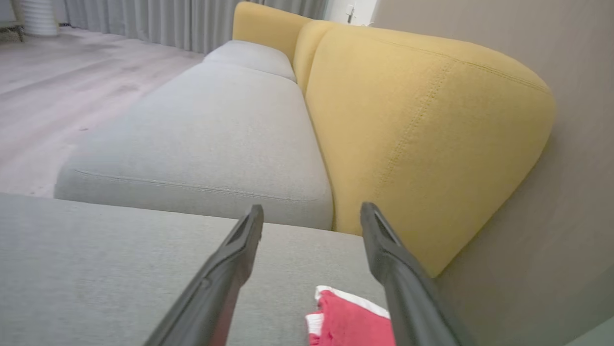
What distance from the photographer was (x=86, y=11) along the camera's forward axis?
2.885 meters

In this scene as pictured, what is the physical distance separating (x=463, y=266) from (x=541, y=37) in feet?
1.727

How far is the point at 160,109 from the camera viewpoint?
0.642 meters

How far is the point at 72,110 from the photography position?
4.106ft

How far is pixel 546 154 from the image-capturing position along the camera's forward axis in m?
0.441

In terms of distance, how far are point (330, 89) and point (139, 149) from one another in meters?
0.610

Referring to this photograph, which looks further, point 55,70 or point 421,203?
point 55,70

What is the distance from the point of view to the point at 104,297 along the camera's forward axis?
21.5 centimetres

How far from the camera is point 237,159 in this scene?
0.531 meters

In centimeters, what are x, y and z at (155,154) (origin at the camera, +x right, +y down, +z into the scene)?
(-30.2, -3.8, 48.3)

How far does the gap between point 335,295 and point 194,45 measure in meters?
3.740

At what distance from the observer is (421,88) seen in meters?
0.393

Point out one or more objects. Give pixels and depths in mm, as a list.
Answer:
- yellow backrest (411,117): 402 mm

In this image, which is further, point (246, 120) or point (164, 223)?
point (246, 120)

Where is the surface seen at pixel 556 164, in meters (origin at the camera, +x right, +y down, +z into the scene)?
(0.454, -0.017, 0.421)

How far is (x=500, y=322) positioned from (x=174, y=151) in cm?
76.0

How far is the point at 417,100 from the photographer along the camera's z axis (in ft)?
1.298

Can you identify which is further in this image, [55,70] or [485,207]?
[55,70]
